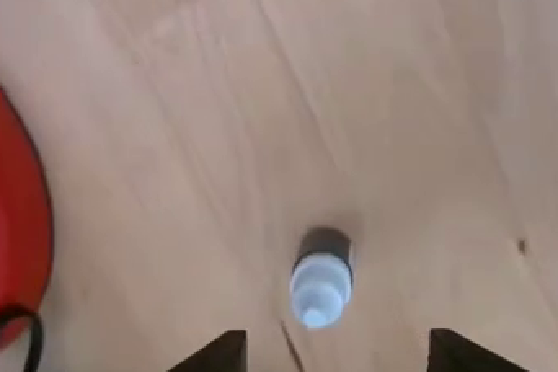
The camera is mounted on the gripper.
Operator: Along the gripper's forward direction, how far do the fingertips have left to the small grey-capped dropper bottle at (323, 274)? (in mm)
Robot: 43 millimetres
